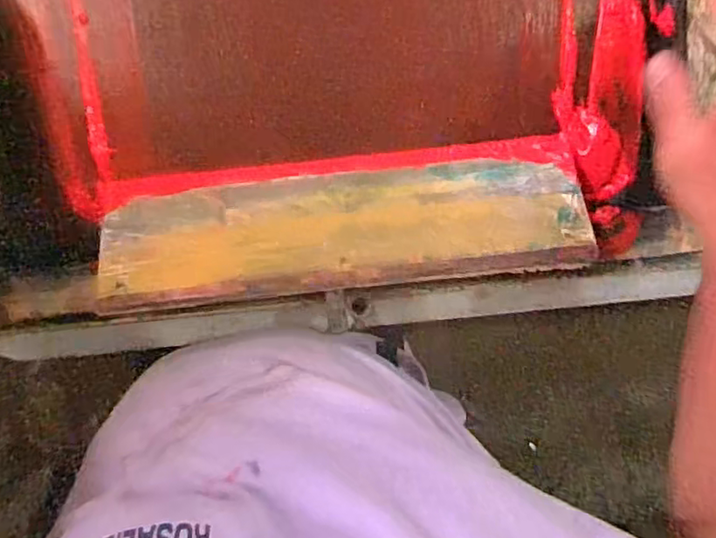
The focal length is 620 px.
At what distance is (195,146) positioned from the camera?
1.835ft

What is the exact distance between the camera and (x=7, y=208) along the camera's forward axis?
51.3 centimetres

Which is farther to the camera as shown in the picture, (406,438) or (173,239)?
(173,239)

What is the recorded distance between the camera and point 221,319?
1.855ft

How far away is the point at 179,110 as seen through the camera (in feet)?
1.801

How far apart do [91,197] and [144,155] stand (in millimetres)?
58

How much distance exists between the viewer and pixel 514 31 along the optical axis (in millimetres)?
530

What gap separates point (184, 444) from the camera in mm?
390

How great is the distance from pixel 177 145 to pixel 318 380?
0.842 ft

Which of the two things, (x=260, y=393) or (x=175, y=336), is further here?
(x=175, y=336)

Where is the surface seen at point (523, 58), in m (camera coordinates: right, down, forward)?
(0.142, -0.180, 0.531)

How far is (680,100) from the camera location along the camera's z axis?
15.67 inches

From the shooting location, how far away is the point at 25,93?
0.510 metres

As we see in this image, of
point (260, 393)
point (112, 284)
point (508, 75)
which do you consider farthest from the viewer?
point (508, 75)

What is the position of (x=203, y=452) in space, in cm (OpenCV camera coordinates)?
(-9.5, 11.3, 38.2)

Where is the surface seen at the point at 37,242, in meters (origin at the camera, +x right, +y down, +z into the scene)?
(-0.272, -0.023, 0.527)

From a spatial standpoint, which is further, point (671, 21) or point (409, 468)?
point (671, 21)

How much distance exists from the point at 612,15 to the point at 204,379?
43.1 centimetres

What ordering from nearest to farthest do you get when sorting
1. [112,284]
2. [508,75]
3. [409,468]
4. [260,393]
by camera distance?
[409,468] → [260,393] → [112,284] → [508,75]

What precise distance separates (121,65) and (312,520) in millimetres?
399

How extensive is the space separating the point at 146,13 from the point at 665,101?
41.0cm

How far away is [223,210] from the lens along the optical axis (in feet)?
1.658

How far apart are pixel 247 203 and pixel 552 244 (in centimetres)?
24.4
